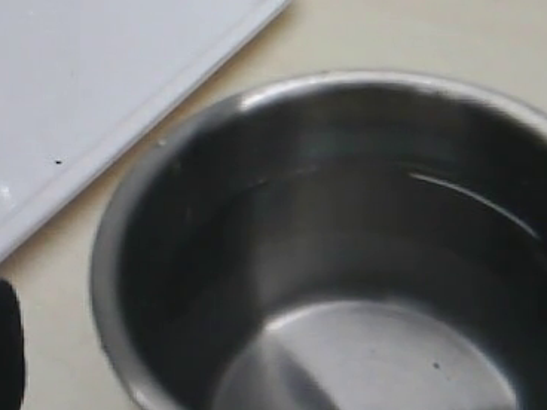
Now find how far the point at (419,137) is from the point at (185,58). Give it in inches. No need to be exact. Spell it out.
Seven inches.
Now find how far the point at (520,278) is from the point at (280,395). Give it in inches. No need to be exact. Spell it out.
Two inches.
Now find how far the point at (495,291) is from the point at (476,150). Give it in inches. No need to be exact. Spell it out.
One inch.
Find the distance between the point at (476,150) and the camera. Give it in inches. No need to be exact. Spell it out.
Four inches.
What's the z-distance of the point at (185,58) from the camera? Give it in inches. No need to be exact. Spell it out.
Eleven inches.
